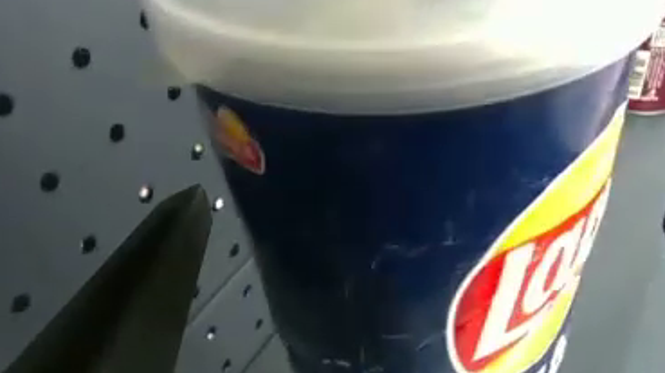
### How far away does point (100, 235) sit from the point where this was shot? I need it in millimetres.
About 191 mm.

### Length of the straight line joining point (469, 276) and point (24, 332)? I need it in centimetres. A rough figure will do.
15 cm or so.

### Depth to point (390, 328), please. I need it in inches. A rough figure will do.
That's 3 in.

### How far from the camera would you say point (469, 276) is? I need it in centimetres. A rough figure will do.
About 8 cm.

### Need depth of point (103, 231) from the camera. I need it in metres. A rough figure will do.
About 0.19 m.

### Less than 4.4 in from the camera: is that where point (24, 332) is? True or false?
False

